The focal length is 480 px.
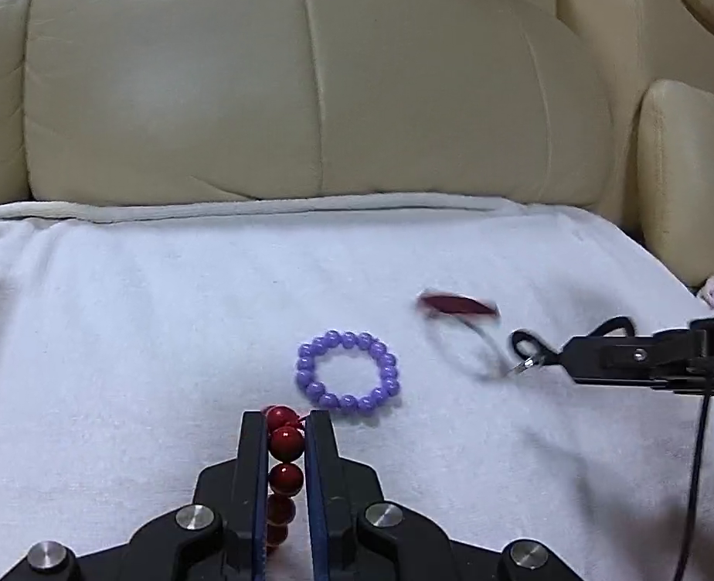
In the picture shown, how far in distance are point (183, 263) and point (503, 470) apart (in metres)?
0.229

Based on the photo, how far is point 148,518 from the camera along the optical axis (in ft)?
0.534

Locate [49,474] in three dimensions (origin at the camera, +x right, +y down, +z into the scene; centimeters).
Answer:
(-13.1, 8.1, 16.4)

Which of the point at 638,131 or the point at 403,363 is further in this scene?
the point at 638,131

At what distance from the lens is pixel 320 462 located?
0.310 feet

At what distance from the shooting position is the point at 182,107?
33.0cm

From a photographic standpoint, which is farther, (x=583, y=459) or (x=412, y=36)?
(x=412, y=36)

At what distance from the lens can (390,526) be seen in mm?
76

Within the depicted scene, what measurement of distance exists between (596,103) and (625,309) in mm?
341

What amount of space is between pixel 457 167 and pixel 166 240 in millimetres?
271

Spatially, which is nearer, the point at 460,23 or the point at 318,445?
the point at 318,445

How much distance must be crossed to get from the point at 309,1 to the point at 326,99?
0.095 metres

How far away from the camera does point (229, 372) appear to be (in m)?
0.230

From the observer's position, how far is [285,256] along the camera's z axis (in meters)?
0.321

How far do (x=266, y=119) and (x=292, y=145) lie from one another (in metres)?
0.030

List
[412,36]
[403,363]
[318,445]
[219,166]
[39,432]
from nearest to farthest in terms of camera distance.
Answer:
[318,445], [39,432], [403,363], [219,166], [412,36]

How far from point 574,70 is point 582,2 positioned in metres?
0.210

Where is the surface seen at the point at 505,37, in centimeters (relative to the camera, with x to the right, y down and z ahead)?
(17.2, -27.2, 44.9)

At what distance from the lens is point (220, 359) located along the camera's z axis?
9.29 inches

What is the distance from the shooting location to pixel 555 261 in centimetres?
39.7

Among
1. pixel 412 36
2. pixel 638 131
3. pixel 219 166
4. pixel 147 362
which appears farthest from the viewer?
pixel 638 131

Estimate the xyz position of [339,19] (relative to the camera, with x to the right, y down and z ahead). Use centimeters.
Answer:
(-0.7, -23.2, 36.1)

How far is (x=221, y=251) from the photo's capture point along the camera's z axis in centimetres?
31.3
